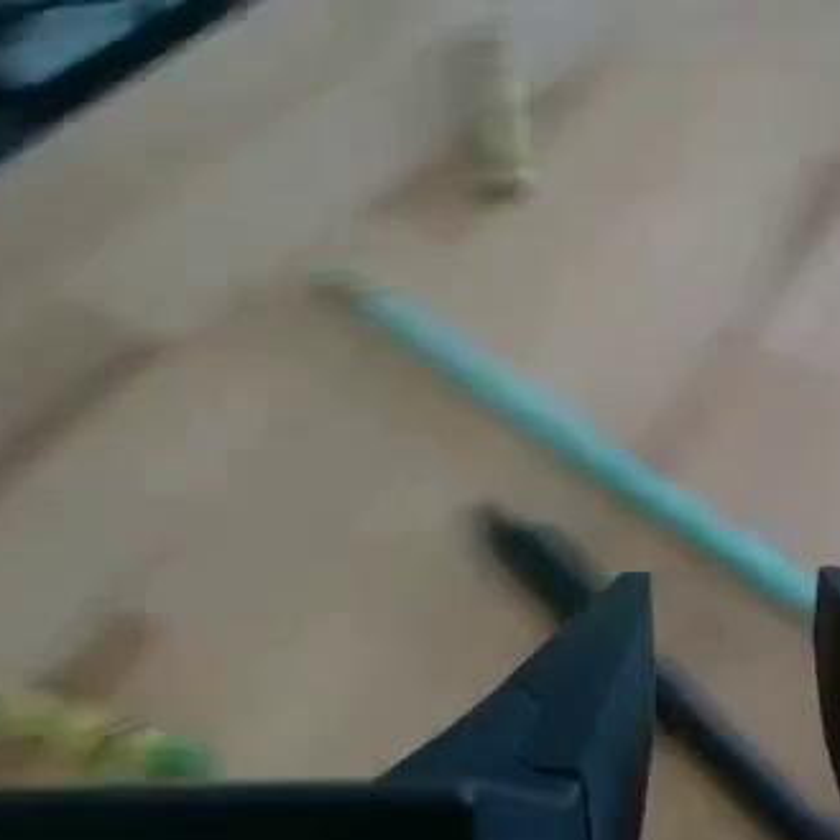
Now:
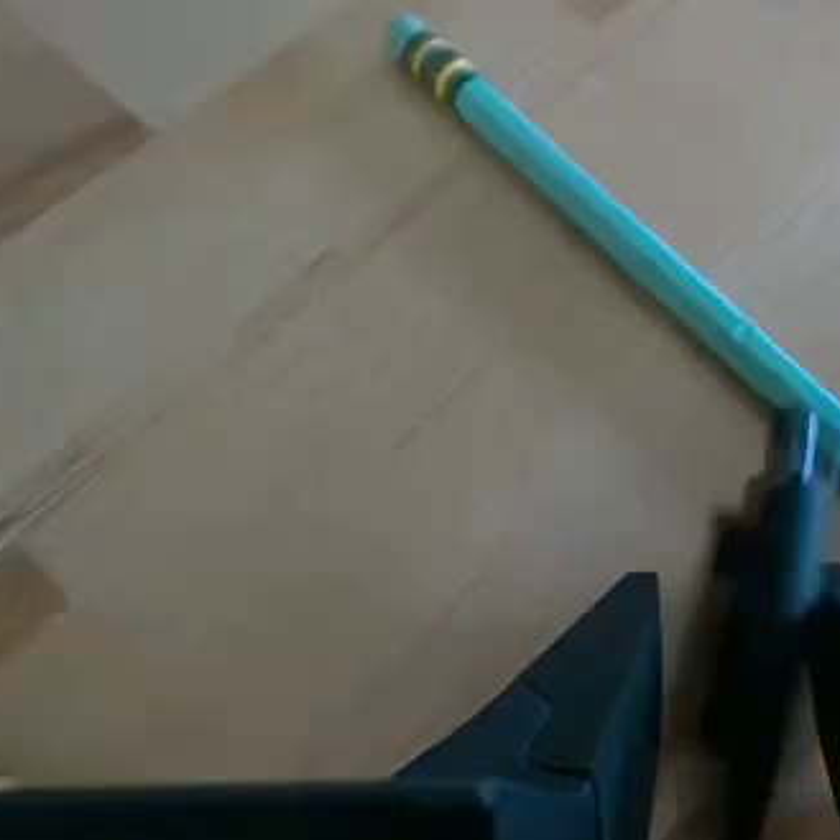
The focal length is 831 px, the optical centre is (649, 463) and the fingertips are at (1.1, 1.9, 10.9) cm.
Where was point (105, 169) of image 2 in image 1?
[137, 376]
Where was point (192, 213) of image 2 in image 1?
[199, 395]
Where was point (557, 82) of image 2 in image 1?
[425, 282]
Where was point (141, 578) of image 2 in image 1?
[211, 612]
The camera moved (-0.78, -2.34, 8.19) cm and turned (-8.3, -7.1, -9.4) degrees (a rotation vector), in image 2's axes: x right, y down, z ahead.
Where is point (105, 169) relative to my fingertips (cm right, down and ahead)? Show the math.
Match in image 1: (137, 376)
Lens distortion: small
With the camera's turn undone = (137, 376) rotated by (8.3, 7.1, 9.4) degrees = (285, 189)
Shift in x = 285 − 105 = 180 px
Pixels from centre = 285 − 649 = -364 px
Depth = (focal length × move right − pixels from centre × move ahead) / shift = (831 × (-0.78) − (-364) × 8.19) / 180 = (-648.18 − (-2981.16)) / 180 = 2332.98 / 180 = 13.0 cm
Right of the camera ≈ -8.7 cm
Down from the camera ≈ -4.6 cm
Offset = (right, down, depth) − fingertips = (-8.7, -4.6, 13.0) − (1.1, 1.9, 10.9) = (-9.8, -6.5, 2.1) cm
Would the fingertips close on that exact spot? no
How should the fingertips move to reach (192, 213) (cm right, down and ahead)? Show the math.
Match in image 1: (199, 395)
Lens distortion: small
With the camera's turn undone = (199, 395) rotated by (8.3, 7.1, 9.4) degrees = (340, 216)
Shift in x = 340 − 192 = 148 px
Pixels from centre = 340 − 649 = -309 px
Depth = (focal length × move right − pixels from centre × move ahead) / shift = (831 × (-0.78) − (-309) × 8.19) / 148 = (-648.18 − (-2530.71)) / 148 = 1882.53 / 148 = 12.7 cm
Right of the camera = (x − centre x) × depth / focal length = (192 − 649) × 12.7 / 831 = -7.0 cm
Down from the camera = (y − centre y) × depth / focal length = (213 − 463) × 12.7 / 831 = -3.8 cm
Offset = (right, down, depth) − fingertips = (-7.0, -3.8, 12.7) − (1.1, 1.9, 10.9) = (-8.1, -5.7, 1.8) cm
Would the fingertips close on that exact spot? no
